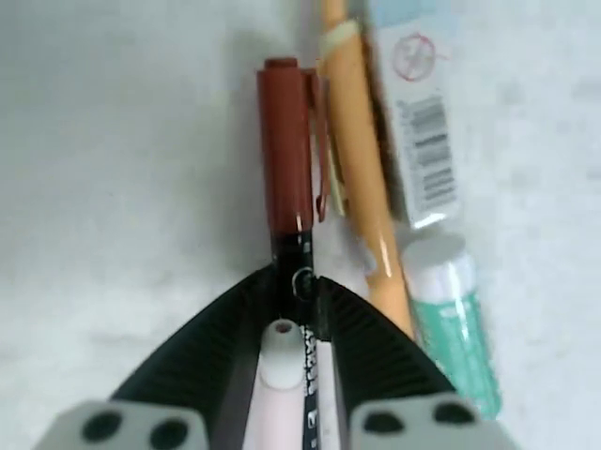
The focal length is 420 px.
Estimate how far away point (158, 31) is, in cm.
10.0
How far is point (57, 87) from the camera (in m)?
0.101
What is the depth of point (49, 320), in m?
0.117
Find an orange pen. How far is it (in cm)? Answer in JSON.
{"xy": [351, 116], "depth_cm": 10.7}
